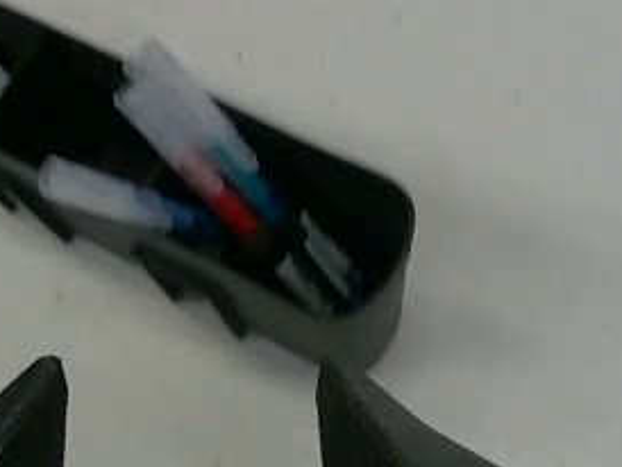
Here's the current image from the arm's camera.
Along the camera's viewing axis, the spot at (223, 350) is 36.7 centimeters out.
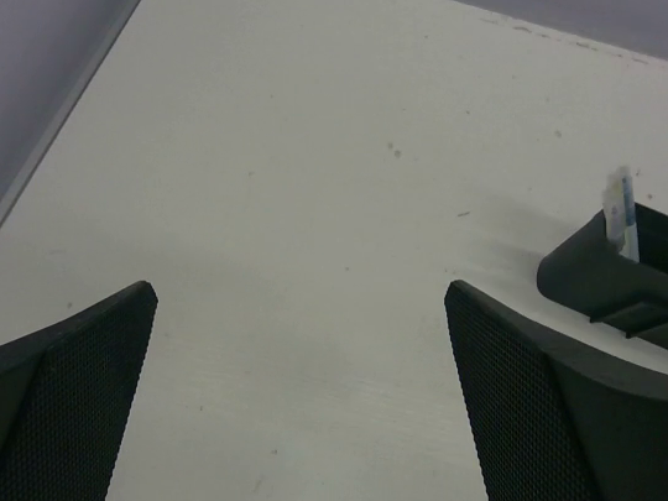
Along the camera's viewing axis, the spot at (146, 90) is 45.6 centimeters out.
